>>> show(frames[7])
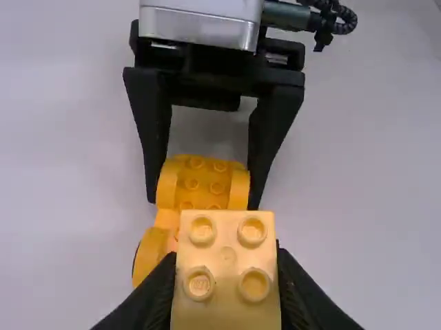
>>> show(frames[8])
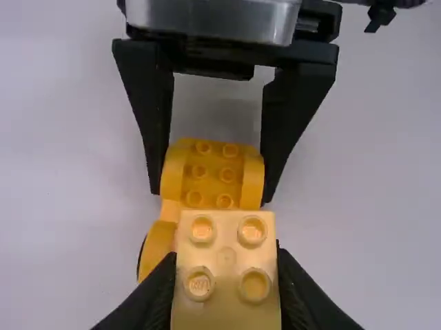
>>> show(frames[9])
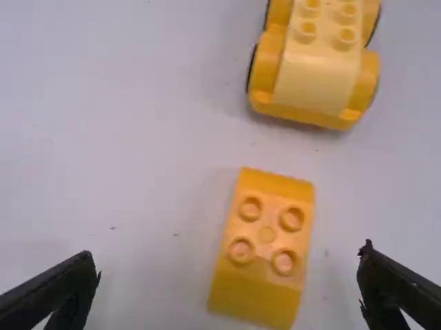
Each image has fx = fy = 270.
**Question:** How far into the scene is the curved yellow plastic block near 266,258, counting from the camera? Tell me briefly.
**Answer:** I'd estimate 0.10 m.

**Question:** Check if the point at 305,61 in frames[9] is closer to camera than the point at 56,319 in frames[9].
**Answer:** No

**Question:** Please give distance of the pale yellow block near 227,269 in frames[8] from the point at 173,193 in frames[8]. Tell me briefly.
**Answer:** roughly 0.07 m

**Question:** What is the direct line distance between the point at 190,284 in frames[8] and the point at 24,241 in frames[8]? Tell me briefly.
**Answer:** Best guess: 0.13 m.

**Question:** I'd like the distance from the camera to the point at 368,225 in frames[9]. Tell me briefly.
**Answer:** I'd say 0.12 m.

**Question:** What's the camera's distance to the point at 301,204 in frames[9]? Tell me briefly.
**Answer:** Close to 0.10 m.

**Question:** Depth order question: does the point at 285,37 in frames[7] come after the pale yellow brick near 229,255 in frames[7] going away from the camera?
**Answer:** Yes

